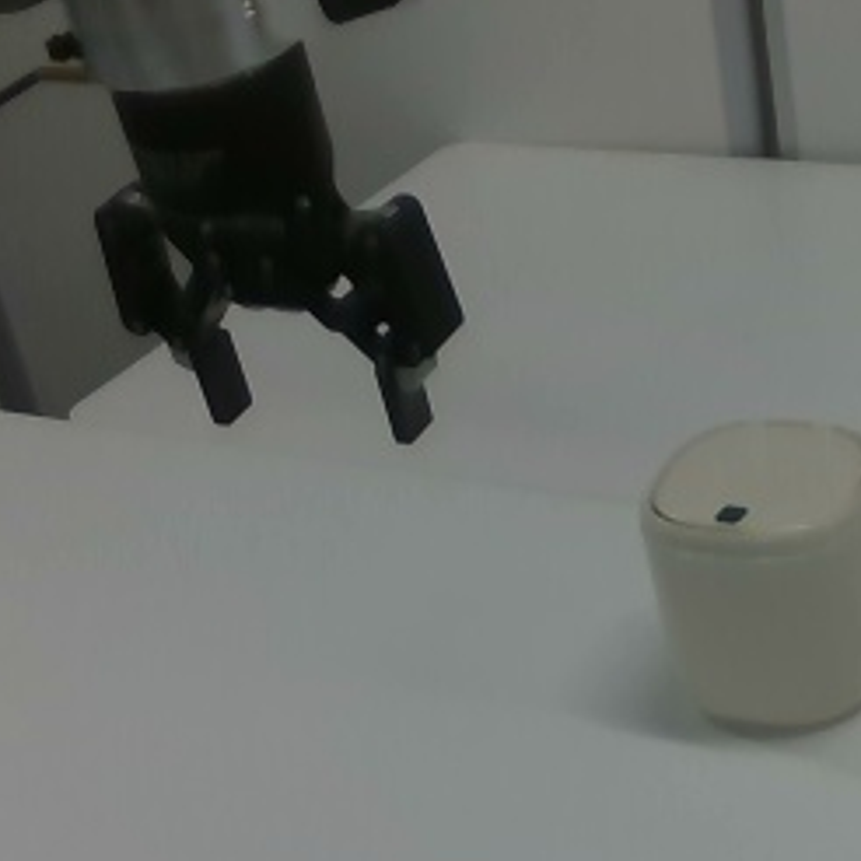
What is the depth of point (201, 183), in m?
0.80
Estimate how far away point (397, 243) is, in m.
0.81
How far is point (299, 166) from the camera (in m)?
0.81
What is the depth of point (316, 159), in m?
0.81
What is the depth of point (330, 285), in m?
0.85
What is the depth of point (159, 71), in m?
0.76
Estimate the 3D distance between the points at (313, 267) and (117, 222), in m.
0.09
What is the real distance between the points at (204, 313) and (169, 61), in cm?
13.0
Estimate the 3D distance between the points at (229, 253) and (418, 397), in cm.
9.3
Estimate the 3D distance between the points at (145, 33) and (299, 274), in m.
0.11
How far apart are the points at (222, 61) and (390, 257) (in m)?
0.10
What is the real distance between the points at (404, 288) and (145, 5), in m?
0.14
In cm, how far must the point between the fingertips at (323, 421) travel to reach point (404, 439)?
4.9
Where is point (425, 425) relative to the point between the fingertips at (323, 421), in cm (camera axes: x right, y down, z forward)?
4.7, 0.4, -2.9
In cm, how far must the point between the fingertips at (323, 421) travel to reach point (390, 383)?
5.8
